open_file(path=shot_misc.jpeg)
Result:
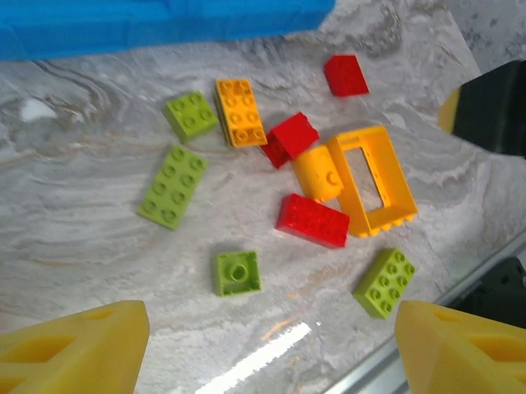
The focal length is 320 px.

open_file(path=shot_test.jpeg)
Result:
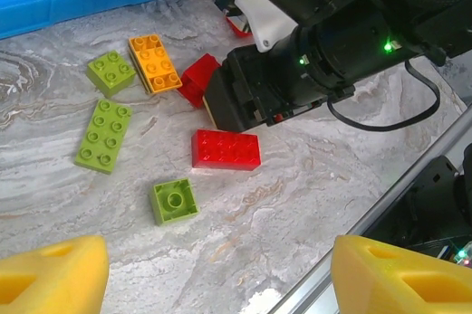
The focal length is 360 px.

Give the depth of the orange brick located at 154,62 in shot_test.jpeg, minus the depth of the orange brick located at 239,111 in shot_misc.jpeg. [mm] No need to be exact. 67 mm
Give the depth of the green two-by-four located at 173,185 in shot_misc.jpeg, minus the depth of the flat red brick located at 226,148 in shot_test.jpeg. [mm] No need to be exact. -82 mm
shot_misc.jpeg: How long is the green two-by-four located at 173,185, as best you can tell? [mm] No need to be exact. 64 mm
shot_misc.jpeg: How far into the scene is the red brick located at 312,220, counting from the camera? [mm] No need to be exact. 284 mm
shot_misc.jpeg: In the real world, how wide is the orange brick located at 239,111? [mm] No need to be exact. 35 mm
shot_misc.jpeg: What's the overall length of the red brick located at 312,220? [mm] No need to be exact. 65 mm
